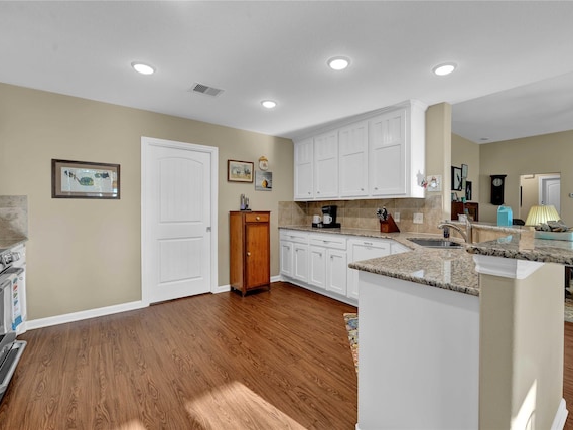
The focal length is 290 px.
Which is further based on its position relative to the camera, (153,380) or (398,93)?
(398,93)

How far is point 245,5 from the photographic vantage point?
66.9 inches

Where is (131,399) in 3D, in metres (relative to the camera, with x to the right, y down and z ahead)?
(-0.98, 1.17, 1.89)

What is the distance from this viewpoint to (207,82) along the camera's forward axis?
2.76m

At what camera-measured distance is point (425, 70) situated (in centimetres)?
242

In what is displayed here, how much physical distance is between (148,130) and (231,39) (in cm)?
204

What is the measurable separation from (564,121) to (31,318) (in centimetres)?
766

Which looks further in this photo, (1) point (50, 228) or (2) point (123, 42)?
(1) point (50, 228)

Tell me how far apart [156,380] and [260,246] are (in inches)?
87.8

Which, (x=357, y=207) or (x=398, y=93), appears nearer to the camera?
(x=398, y=93)

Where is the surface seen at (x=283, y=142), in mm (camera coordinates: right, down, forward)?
(-38, -1204, 4821)

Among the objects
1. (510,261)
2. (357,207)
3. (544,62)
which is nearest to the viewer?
(510,261)

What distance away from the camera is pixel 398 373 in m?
1.30

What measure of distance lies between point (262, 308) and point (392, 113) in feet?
9.04

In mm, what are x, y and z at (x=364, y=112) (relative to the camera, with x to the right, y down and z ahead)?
(954, -1253, 3491)

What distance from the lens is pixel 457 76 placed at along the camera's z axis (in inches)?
97.7

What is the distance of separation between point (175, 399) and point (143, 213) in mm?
2317

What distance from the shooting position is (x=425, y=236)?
319 cm

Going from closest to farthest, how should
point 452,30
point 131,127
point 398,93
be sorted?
1. point 452,30
2. point 398,93
3. point 131,127

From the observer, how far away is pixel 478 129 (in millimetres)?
4952

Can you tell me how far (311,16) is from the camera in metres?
1.77

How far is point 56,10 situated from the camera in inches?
70.9

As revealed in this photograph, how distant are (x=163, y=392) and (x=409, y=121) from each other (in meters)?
3.31
